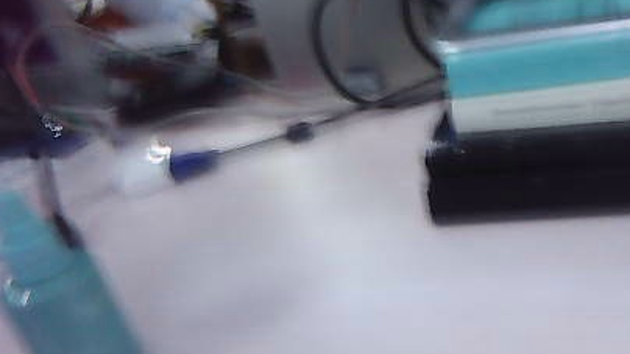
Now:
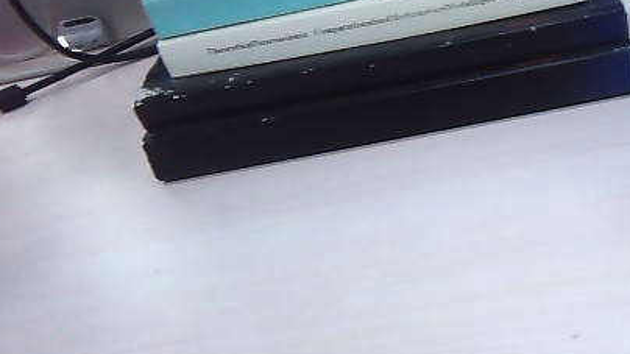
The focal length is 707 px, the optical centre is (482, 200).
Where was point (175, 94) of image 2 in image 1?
[462, 148]
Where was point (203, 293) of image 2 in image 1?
[476, 336]
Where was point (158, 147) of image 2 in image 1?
[438, 194]
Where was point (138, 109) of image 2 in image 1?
[427, 159]
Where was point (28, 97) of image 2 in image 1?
[313, 132]
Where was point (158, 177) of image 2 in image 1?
[433, 220]
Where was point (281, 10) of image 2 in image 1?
[564, 81]
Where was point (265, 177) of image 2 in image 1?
[528, 232]
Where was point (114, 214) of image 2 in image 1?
[392, 248]
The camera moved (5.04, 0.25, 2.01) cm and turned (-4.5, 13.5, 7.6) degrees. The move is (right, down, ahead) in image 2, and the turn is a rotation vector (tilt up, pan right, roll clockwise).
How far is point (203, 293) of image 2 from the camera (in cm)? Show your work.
Same point in image 1: (476, 336)
Lens distortion: small
With the camera's turn undone = (476, 336) rotated by (4.5, -13.5, -7.6) degrees = (322, 293)
Shift in x = 322 - 203 = 119 px
Pixels from centre = 322 - 482 = -160 px
Depth = (focal length * move right - pixels from centre * move ahead) / shift = (707 * 5.04 - (-160) * 2.01) / 119 = (3563.28 - (-321.6)) / 119 = 3884.88 / 119 = 32.6 cm
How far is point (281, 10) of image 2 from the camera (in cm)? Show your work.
Same point in image 1: (564, 81)
Lens distortion: small
With the camera's turn undone = (564, 81) rotated by (4.5, -13.5, -7.6) degrees = (376, 24)
Shift in x = 376 - 281 = 95 px
Pixels from centre = 376 - 482 = -106 px
Depth = (focal length * move right - pixels from centre * move ahead) / shift = (707 * 5.04 - (-106) * 2.01) / 95 = (3563.28 - (-213.06)) / 95 = 3776.34 / 95 = 39.8 cm
